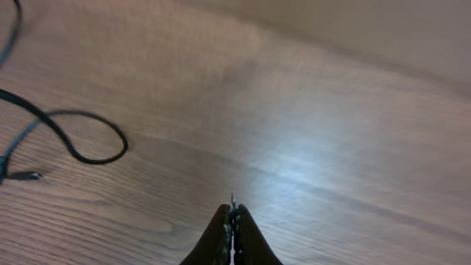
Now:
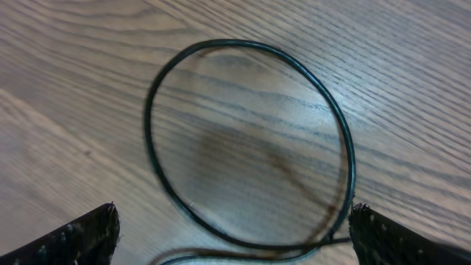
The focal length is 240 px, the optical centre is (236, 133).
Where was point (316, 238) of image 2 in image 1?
out of view
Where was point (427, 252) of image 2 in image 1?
on the gripper
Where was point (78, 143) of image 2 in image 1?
out of view
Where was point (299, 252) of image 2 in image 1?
out of view
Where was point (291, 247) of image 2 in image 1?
out of view
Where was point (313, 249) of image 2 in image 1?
out of view
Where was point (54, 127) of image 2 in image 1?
out of view
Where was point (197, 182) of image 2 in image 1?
out of view
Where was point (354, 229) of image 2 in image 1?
on the gripper
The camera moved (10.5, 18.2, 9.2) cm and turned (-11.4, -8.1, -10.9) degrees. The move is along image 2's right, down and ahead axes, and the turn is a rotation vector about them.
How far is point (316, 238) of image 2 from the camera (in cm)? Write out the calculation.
In image 1: out of view, so can't triangulate
Estimated depth ≈ 18.5 cm
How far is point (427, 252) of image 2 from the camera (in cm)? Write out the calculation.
In image 1: it moves with the camera, so can't triangulate
Estimated depth ≈ 6.1 cm
